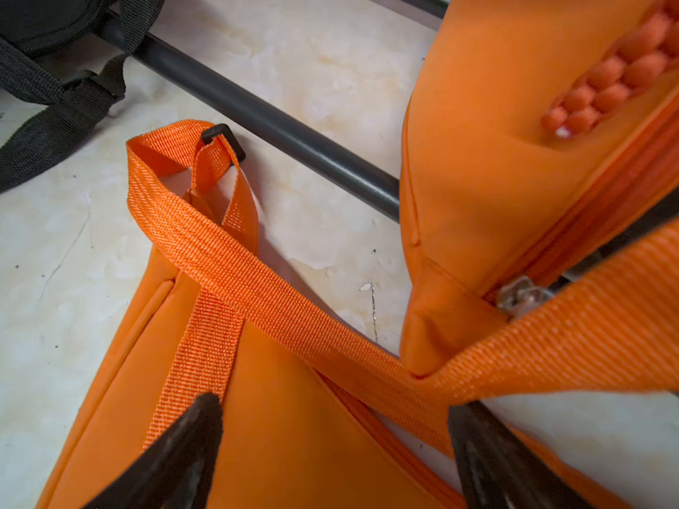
Q: Is it pixel column 201, row 82 or pixel column 235, row 347 that's closer to the camera?
A: pixel column 235, row 347
Q: Is it pixel column 309, row 164 or pixel column 435, row 436 that's closer to the camera?
A: pixel column 435, row 436
Q: Is it pixel column 42, row 313 or pixel column 322, row 56 that's closer to the camera?
A: pixel column 42, row 313
